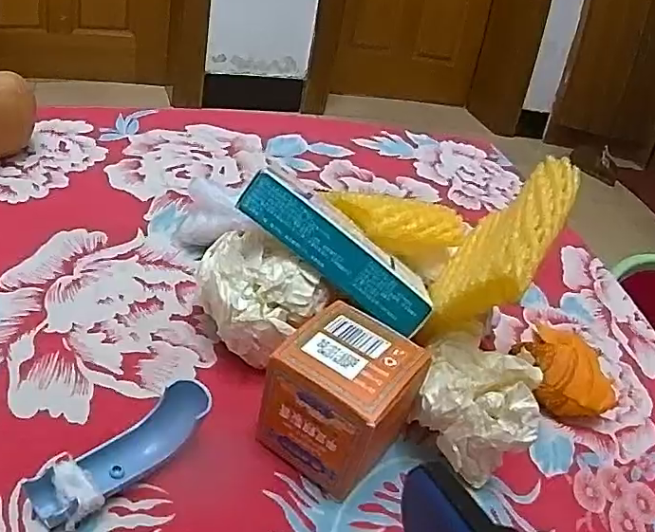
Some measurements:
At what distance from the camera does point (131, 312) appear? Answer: 26.4 cm
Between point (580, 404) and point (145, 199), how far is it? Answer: 27.6 cm
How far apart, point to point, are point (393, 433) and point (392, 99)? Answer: 229.4 cm
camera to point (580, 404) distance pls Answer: 26.6 cm
